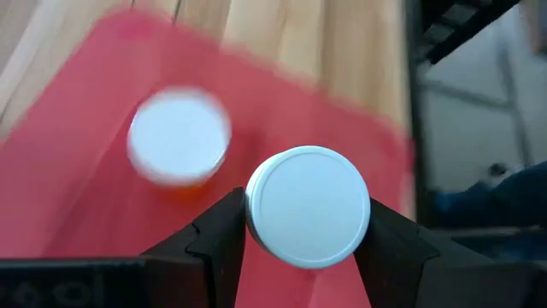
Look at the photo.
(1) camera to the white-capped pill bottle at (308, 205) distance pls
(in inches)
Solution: Somewhere near 3.1 inches.
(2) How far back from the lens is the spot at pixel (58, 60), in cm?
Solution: Around 19.3 centimetres.
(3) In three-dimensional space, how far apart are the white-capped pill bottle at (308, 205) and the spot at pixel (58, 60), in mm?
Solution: 215 millimetres or so.
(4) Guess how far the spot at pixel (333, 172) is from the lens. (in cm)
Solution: The depth is 8.1 centimetres.
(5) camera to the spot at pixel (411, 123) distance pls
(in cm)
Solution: Somewhere near 26.7 centimetres.
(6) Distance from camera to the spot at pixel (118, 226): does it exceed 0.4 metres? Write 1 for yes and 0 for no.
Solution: 0
